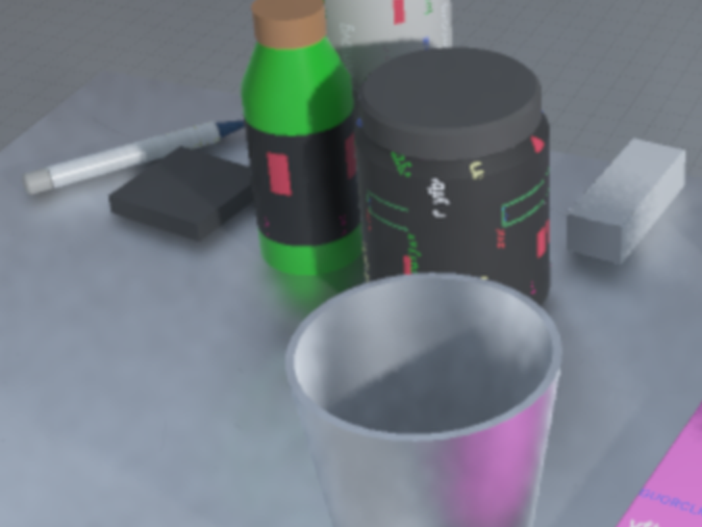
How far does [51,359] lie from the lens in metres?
0.71

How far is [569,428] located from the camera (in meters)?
0.64

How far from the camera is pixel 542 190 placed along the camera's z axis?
672 mm

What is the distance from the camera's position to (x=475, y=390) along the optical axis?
58.2 cm

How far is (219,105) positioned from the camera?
88.3cm
